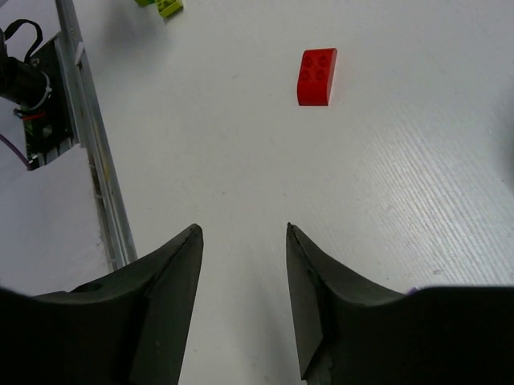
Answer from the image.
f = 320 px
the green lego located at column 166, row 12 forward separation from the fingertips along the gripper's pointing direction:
39.2 centimetres
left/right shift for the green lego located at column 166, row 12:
Left: 12.3 centimetres
